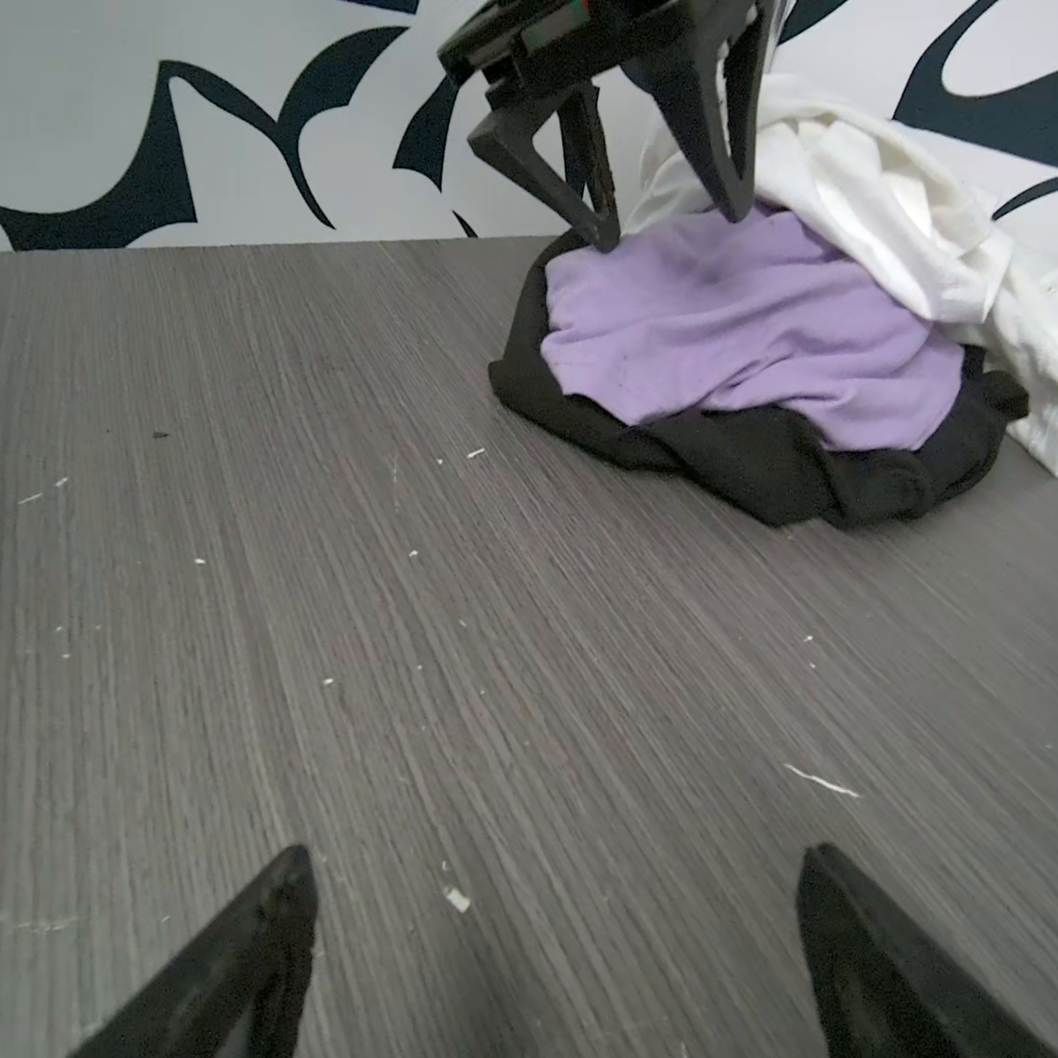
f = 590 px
Question: Which half, bottom or top, does the black cloth at x=756, y=457 occupy after the frame is given a three-quarter turn anticlockwise?
1) top 2) bottom
Answer: 2) bottom

Question: Which side of the frame, right or left, holds the lavender cloth at x=721, y=317?
1) right 2) left
Answer: 1) right

Question: Which side edge of the image is the lavender cloth at x=721, y=317 close to, right or left?
1) left 2) right
Answer: 2) right

